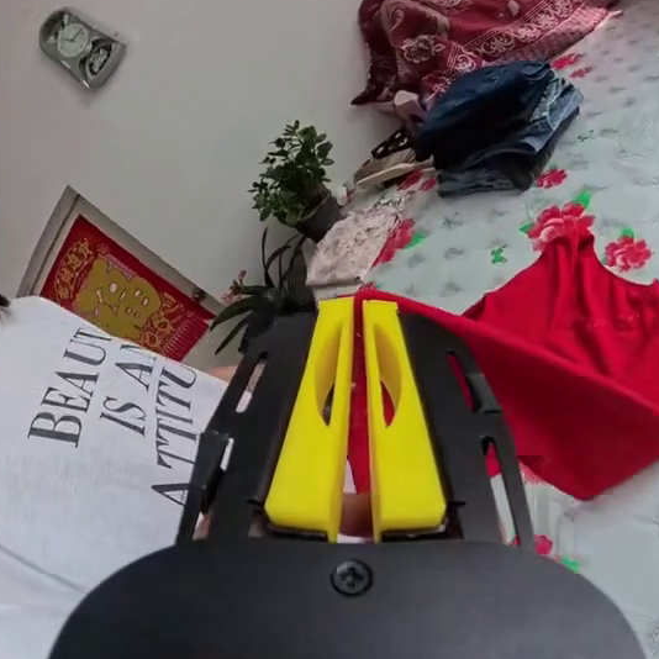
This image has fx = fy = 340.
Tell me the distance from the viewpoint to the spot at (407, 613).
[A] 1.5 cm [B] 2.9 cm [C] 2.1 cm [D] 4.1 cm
[D]

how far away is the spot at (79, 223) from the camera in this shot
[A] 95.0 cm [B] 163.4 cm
[B]

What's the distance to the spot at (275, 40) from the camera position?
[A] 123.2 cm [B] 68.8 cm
[A]

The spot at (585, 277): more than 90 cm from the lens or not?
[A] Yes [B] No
[B]

